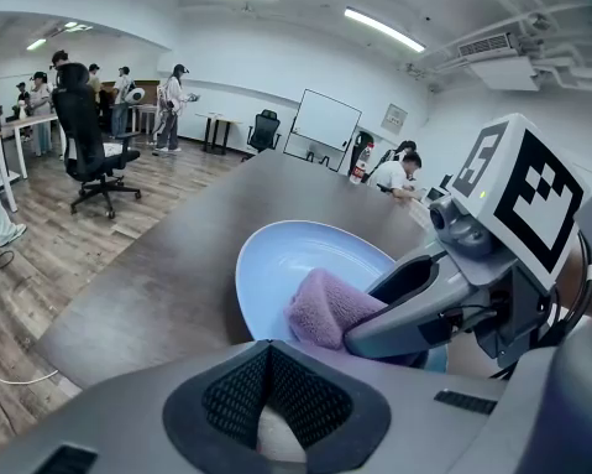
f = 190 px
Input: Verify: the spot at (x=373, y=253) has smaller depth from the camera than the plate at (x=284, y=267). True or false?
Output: false
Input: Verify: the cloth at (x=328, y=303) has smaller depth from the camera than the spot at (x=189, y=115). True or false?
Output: true
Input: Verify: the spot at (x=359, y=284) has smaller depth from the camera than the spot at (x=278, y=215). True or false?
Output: true
